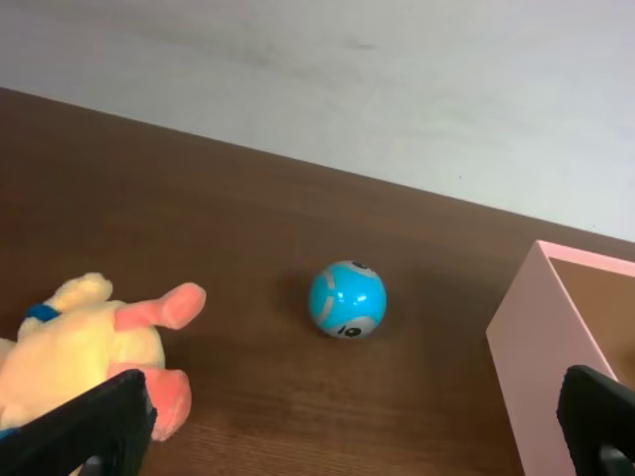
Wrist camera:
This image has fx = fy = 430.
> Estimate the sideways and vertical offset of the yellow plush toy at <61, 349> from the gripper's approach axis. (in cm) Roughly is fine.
left: 15 centimetres and down: 8 centimetres
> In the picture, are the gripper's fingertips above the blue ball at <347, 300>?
no
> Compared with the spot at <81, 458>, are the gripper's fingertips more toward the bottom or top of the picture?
top
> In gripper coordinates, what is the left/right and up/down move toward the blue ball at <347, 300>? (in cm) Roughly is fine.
left: 1 centimetre and down: 10 centimetres
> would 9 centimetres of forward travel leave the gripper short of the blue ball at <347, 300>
yes
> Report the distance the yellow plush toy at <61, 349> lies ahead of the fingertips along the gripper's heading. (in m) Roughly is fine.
0.10 metres
